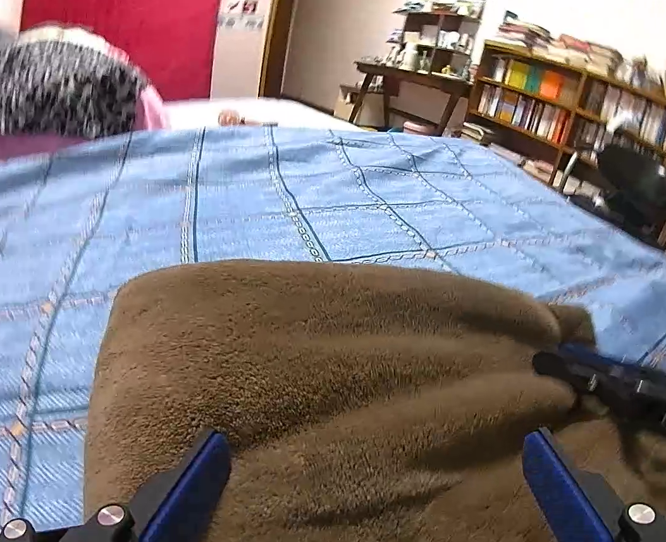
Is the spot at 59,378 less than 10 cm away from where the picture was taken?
no
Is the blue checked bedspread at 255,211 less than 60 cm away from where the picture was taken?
yes
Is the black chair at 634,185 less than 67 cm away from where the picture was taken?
no
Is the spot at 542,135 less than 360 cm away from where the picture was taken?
yes
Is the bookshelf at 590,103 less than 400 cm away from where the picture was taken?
yes
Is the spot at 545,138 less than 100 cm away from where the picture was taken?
no
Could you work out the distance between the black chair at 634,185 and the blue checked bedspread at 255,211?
~168.4 cm
